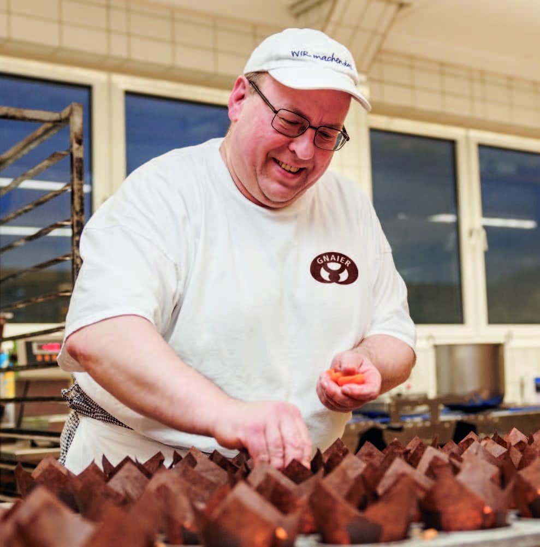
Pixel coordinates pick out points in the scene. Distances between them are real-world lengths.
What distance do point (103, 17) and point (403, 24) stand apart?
1817 mm

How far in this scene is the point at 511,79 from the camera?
19.4 ft

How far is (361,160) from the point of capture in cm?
504

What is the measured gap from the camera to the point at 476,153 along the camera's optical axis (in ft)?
19.7

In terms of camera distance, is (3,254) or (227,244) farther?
(3,254)

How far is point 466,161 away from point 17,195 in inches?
124

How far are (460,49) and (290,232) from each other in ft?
13.9

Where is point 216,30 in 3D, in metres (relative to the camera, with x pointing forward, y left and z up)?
(4.73, 0.30, 1.38)

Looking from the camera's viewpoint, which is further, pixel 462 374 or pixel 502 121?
pixel 502 121

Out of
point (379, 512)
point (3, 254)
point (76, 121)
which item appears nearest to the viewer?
point (379, 512)

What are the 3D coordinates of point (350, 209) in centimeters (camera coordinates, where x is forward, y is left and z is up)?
(183, -18, 14)

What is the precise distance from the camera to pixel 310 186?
1.67 metres

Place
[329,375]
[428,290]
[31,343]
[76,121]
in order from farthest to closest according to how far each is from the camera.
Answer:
[428,290] > [31,343] > [76,121] > [329,375]

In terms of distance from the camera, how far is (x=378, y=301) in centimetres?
178

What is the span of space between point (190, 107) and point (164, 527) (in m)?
4.30

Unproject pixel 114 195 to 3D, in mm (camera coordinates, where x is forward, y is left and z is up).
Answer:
(1648, 308, 155)

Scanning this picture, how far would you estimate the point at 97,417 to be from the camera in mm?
1662

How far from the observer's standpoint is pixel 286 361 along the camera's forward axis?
1.61 meters

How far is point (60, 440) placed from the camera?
6.11 feet

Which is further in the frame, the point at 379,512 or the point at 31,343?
the point at 31,343

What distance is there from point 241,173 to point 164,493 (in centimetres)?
85

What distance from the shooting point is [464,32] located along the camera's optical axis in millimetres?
5227

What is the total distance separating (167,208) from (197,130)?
356 cm
